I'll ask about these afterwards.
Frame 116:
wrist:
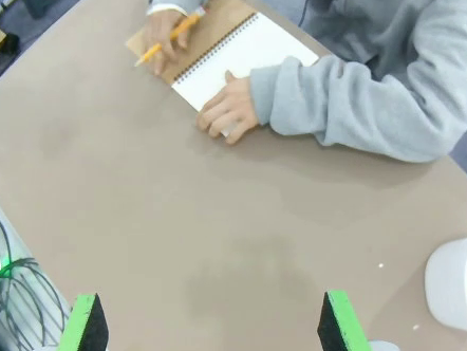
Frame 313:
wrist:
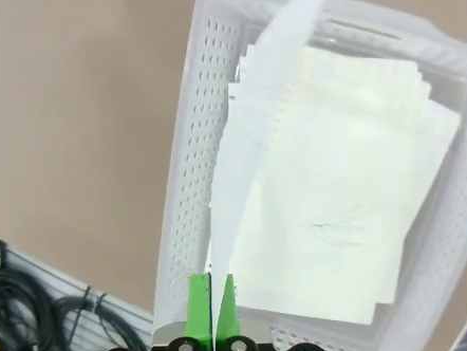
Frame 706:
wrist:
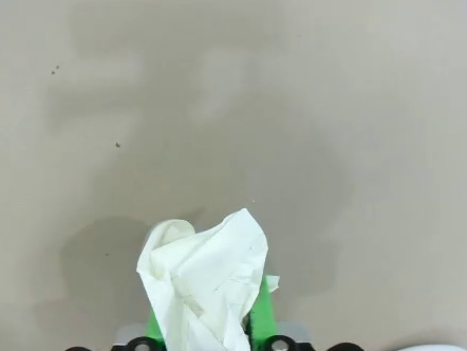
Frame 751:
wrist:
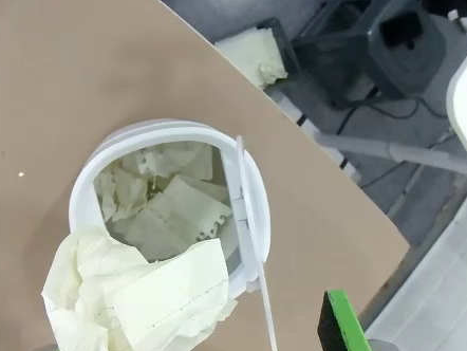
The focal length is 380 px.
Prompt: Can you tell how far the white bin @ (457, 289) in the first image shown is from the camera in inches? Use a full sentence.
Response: Seen from the camera, the white bin @ (457, 289) in the first image shown lies at a depth of 15.9in.

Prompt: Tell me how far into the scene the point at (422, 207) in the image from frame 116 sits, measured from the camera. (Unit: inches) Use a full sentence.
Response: The depth of the point at (422, 207) in the image from frame 116 is 21.2in.

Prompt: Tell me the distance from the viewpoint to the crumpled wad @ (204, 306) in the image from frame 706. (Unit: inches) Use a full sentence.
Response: The distance from the camera to the crumpled wad @ (204, 306) in the image from frame 706 is 4.7in.

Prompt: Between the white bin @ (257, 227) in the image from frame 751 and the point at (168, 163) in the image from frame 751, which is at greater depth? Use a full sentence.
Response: When the white bin @ (257, 227) in the image from frame 751 and the point at (168, 163) in the image from frame 751 are compared by camera distance, the farther is the point at (168, 163) in the image from frame 751.

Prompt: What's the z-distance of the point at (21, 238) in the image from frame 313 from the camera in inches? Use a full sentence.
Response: The scene depth at the point at (21, 238) in the image from frame 313 is 17.5in.

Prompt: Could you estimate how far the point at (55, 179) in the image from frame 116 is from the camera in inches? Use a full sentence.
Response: From the lens, the point at (55, 179) in the image from frame 116 is about 23.9in away.

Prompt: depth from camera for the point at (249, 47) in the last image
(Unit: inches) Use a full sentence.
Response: The point at (249, 47) in the last image has a depth from the camera of 47.6in.

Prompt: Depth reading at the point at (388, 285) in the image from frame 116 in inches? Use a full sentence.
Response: Along the camera's viewing axis, the point at (388, 285) in the image from frame 116 is 20.3in out.

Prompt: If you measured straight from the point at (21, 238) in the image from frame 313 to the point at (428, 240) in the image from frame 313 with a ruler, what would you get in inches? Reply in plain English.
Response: Straight-line distance, the point at (21, 238) in the image from frame 313 to the point at (428, 240) in the image from frame 313: 18.4in.

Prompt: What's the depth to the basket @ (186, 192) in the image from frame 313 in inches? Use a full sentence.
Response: The distance from the camera to the basket @ (186, 192) in the image from frame 313 is 11.5in.

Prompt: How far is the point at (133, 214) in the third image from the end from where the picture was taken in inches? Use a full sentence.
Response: The picture puts the point at (133, 214) in the third image from the end at a depth of 14.9in.

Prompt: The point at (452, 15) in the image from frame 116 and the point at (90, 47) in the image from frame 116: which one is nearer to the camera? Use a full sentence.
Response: Between the point at (452, 15) in the image from frame 116 and the point at (90, 47) in the image from frame 116, the one that comes first in depth is the point at (452, 15) in the image from frame 116.

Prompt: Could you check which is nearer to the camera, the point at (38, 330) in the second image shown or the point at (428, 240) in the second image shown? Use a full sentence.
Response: Weighing the point at (38, 330) in the second image shown against the point at (428, 240) in the second image shown for camera distance, the nearer is the point at (428, 240) in the second image shown.

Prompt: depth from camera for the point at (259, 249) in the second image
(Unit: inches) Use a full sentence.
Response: As far as I can tell, the point at (259, 249) in the second image is 13.4in from the camera.

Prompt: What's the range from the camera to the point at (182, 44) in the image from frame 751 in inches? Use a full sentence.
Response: The point at (182, 44) in the image from frame 751 has a depth from the camera of 14.0in.

